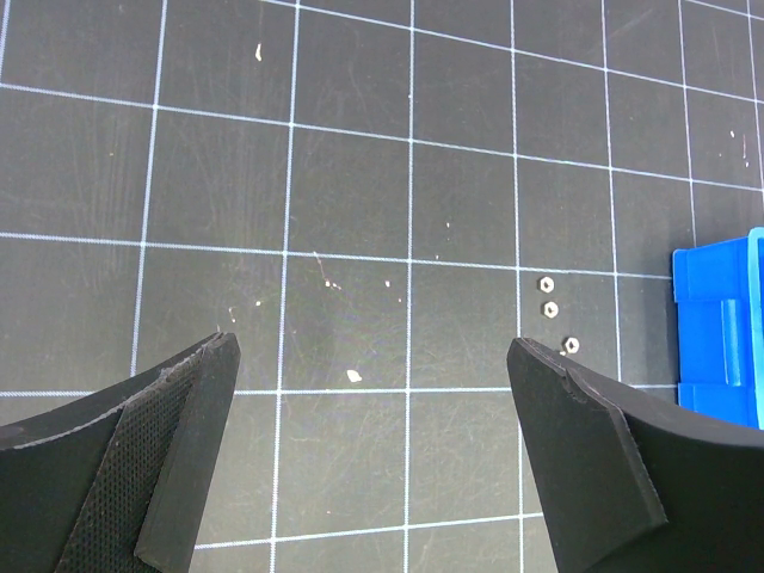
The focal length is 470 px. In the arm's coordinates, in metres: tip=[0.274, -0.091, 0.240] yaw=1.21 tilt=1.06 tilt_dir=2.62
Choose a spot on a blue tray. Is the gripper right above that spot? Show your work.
Blue tray: pixel (718, 277)
Where the gripper would land: (298, 357)
Gap right in the image ≈ 0.371 m
Gap up in the image ≈ 0.071 m
Image right, in the arm's axes = (cos(yaw), sin(yaw)) = (cos(1.21), sin(1.21)) = (0.353, 0.936)
Image up, in the arm's axes = (-sin(yaw), cos(yaw)) = (-0.936, 0.353)
Move = gap right * image right + gap up * image up = 0.371 * (0.353, 0.936) + 0.071 * (-0.936, 0.353) = (0.065, 0.372) m
Goal = tip + move = (0.274, -0.091) + (0.065, 0.372) = (0.339, 0.281) m
Distance to move = sqrt(0.065^2 + 0.372^2) = 0.378 m
Lined up (within 0.02 m)? 0.378 >= 0.02, so no
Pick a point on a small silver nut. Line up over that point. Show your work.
Small silver nut: pixel (550, 307)
Where the gripper would land: (298, 357)
Gap right in the image ≈ 0.227 m
Gap up in the image ≈ 0.045 m
Image right, in the arm's axes = (cos(yaw), sin(yaw)) = (cos(1.21), sin(1.21)) = (0.353, 0.936)
Image up, in the arm's axes = (-sin(yaw), cos(yaw)) = (-0.936, 0.353)
Move = gap right * image right + gap up * image up = 0.227 * (0.353, 0.936) + 0.045 * (-0.936, 0.353) = (0.038, 0.228) m
Goal = tip + move = (0.274, -0.091) + (0.038, 0.228) = (0.312, 0.137) m
Distance to move = sqrt(0.038^2 + 0.228^2) = 0.231 m
Already lined up (within 0.02 m)? 0.231 >= 0.02, so no
